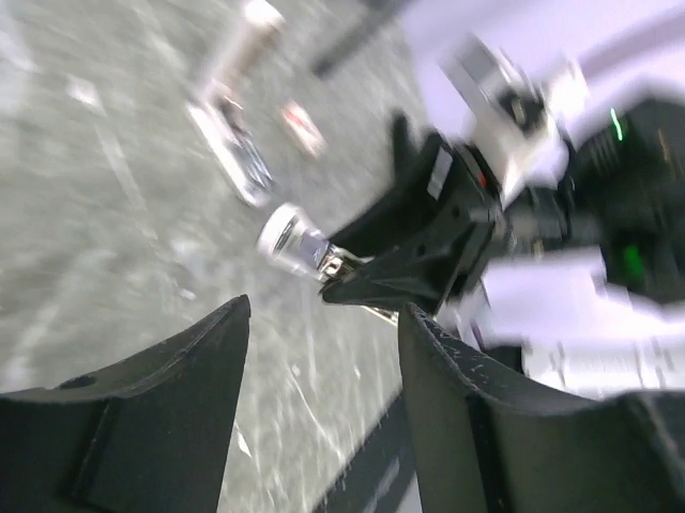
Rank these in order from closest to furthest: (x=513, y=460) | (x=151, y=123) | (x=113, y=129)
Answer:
(x=513, y=460) < (x=113, y=129) < (x=151, y=123)

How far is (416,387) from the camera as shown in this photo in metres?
0.11

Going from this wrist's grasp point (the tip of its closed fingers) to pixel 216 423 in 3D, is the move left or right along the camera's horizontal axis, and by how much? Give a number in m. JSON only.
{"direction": "left", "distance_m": 0.027}

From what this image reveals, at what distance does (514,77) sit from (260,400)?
32.6 centimetres

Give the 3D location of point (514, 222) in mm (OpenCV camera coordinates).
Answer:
(105, -22, 253)

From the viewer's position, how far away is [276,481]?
0.39 meters

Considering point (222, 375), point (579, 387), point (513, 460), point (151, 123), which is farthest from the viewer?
point (579, 387)

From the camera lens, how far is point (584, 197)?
248mm

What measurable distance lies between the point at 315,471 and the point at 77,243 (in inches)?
12.33

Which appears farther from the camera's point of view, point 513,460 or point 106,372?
point 106,372

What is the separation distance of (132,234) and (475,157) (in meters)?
0.24

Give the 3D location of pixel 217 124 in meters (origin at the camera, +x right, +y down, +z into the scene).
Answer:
(-0.105, -0.115, 0.356)

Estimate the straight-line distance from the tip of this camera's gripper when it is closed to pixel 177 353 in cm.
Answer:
6.4

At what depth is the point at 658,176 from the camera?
213 mm

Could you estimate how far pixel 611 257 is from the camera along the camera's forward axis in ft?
0.89

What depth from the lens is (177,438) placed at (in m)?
0.08

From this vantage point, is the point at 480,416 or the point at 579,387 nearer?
the point at 480,416

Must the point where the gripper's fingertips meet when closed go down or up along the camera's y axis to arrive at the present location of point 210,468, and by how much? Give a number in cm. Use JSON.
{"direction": "down", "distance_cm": 3.6}

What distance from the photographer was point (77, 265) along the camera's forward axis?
0.28 metres

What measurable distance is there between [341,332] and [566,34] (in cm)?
58.7

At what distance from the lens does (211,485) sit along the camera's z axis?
107 mm

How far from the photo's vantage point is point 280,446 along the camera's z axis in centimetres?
39.6

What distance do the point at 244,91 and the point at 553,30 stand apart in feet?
1.75

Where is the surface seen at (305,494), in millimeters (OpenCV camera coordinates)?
(-35, 234, 414)

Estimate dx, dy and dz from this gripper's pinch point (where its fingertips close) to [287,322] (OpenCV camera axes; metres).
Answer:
(-0.048, 0.046, 0.274)

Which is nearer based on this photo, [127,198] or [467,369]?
[467,369]

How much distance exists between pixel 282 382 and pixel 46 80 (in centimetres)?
30.6
